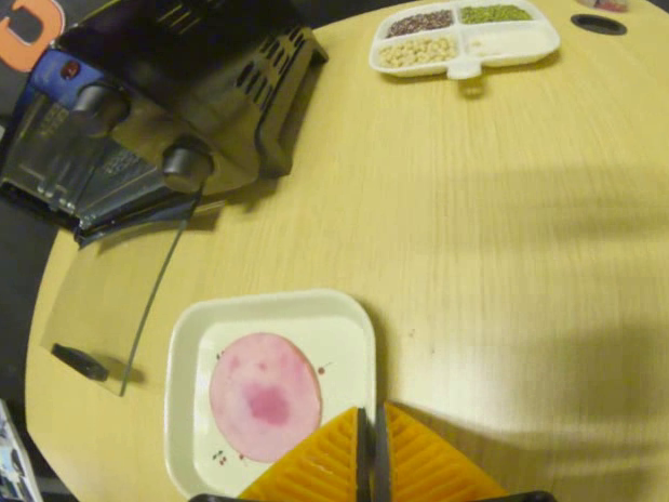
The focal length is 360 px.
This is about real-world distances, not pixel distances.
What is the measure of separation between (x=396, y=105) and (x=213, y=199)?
17.2 cm

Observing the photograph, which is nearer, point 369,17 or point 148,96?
point 148,96

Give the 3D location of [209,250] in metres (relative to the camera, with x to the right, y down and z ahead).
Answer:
(-0.099, -0.002, 0.261)

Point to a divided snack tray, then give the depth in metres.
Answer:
(464, 36), 0.219 metres

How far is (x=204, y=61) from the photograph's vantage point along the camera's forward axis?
177 millimetres

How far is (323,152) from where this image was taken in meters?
0.246

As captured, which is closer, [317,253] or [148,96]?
[148,96]

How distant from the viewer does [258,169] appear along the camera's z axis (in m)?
0.226

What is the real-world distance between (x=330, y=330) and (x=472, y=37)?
27.3 cm

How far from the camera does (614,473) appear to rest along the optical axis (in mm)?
76

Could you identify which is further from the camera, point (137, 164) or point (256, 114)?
point (137, 164)

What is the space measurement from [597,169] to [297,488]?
0.686 ft

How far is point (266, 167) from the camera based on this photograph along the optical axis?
0.796ft

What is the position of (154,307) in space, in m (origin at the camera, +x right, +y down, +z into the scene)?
(-0.160, 0.053, 0.272)

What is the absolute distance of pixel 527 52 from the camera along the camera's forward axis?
0.594 ft

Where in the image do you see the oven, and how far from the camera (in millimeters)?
[158,84], 150 millimeters

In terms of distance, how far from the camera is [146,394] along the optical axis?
0.235m

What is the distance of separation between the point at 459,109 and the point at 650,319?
0.597ft

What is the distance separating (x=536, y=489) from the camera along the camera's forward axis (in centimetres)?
9.1

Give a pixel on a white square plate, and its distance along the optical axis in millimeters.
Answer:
[344, 348], 164 millimeters
